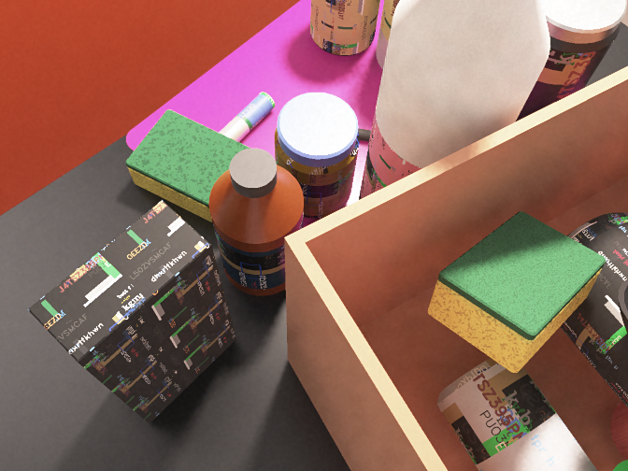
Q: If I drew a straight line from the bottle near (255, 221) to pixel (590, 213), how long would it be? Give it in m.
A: 0.319
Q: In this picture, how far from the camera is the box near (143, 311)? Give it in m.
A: 0.339
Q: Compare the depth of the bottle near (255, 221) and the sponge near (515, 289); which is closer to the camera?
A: sponge
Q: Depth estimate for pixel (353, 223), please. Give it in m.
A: 0.316
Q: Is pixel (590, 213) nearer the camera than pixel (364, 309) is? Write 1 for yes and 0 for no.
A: 0
